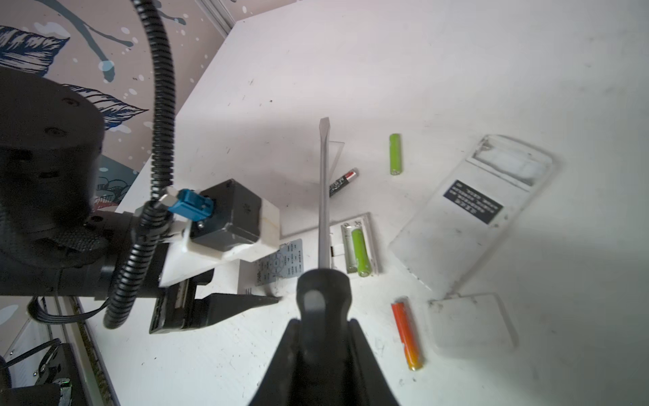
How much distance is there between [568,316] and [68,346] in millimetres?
637

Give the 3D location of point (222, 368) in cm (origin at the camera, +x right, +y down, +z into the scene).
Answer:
(-10.6, 16.5, 23.7)

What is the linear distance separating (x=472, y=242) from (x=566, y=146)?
0.107 meters

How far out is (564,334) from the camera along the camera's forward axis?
14.0cm

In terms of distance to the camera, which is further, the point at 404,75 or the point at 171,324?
the point at 404,75

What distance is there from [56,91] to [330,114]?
25.1 centimetres

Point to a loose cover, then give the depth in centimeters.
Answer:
(471,323), 15.9 centimeters

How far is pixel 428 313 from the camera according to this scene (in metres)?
0.172

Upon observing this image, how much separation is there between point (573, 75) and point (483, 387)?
246 millimetres

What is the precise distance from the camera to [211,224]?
0.122 metres

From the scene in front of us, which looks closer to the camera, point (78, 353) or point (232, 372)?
point (232, 372)

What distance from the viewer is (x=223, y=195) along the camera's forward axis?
0.128m

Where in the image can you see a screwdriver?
(324, 197)

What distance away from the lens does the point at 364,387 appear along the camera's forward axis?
0.061 m

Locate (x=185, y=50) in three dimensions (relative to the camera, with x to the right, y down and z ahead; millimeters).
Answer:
(-373, -375, 613)

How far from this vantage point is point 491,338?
15.3 centimetres

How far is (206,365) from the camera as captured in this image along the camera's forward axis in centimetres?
24.8

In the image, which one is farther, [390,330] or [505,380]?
[390,330]

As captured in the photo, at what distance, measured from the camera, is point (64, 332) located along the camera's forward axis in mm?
402
